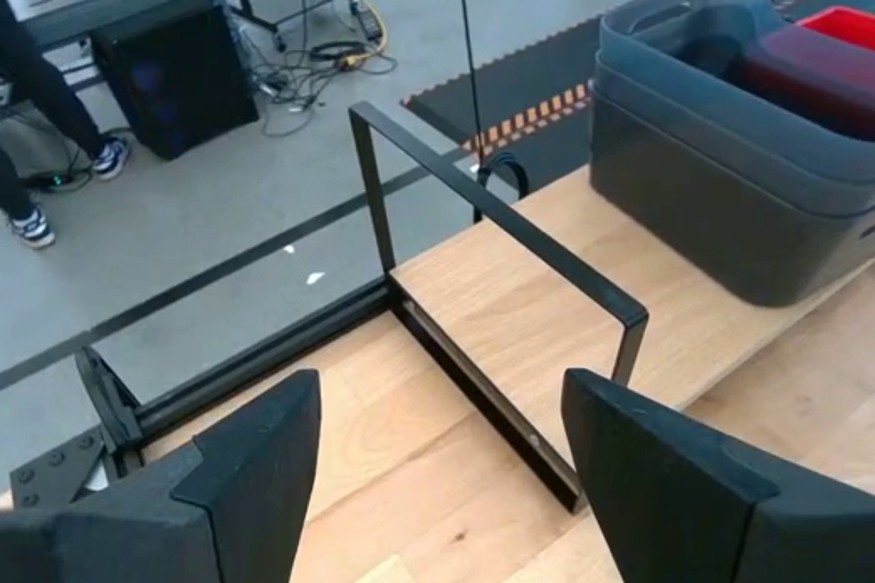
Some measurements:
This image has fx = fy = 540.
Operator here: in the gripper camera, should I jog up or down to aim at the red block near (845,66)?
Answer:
up
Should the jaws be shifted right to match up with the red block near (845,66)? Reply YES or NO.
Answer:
YES
